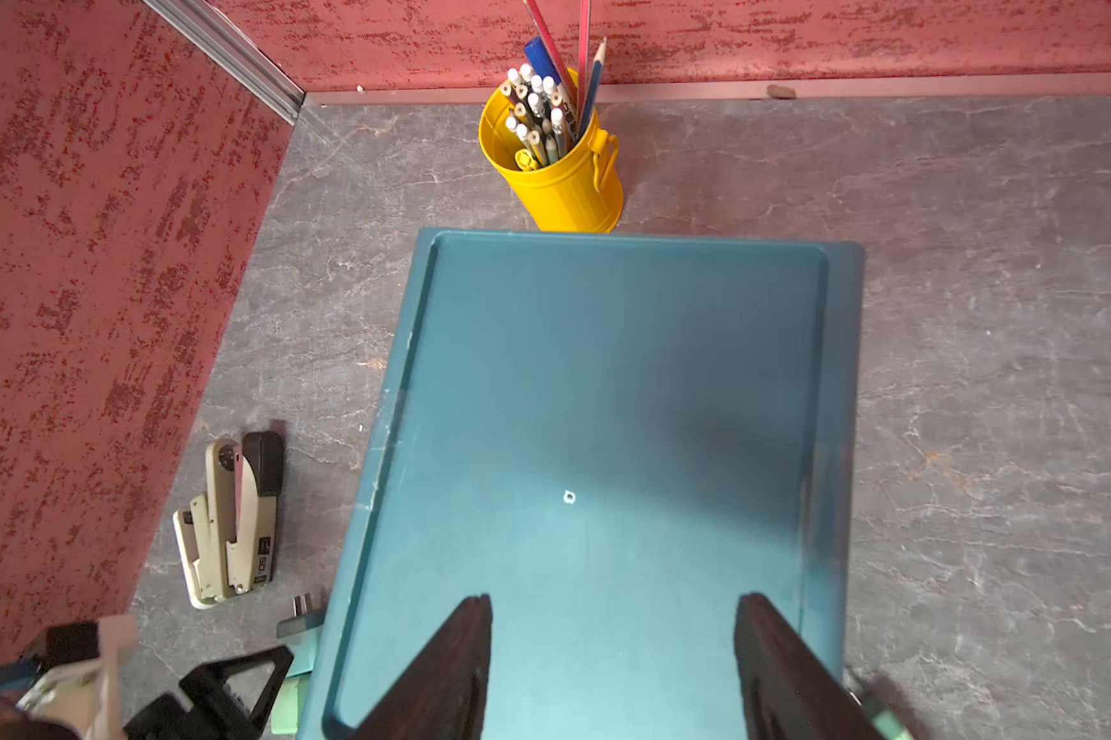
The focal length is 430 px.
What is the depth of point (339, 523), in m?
0.436
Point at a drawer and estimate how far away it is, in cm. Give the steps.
Location: (597, 400)
Endpoints: (358, 491), (851, 514)
Size in the image = sqrt((851 - 358)^2 + (514 - 491)^2) = 494 px
Real size ≈ 18.3 cm
Distance from the camera = focal length * real size / size in the image = 430 * 18.3 / 494 = 15.9 cm
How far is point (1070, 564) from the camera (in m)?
0.294
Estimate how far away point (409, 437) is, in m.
0.180
